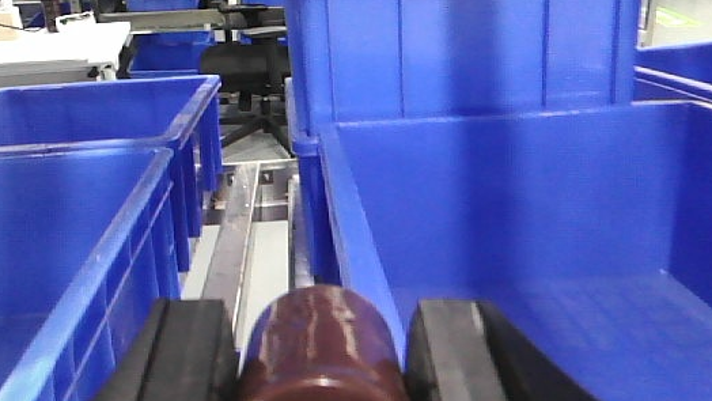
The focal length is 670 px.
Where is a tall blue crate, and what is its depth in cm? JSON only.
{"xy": [468, 25], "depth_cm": 64.4}
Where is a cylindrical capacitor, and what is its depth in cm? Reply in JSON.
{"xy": [322, 390], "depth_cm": 8.7}
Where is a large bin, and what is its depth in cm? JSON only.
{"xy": [537, 256], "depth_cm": 62.1}
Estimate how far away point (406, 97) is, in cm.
66.3
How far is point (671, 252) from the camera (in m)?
0.608
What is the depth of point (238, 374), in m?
0.103
